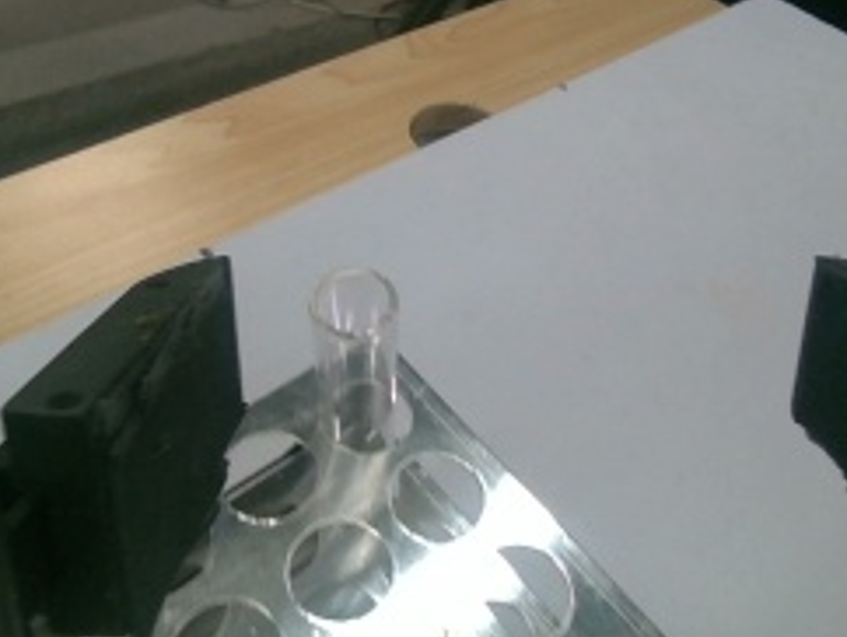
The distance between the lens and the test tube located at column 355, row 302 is 128 millimetres.
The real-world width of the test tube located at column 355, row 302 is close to 14 millimetres.
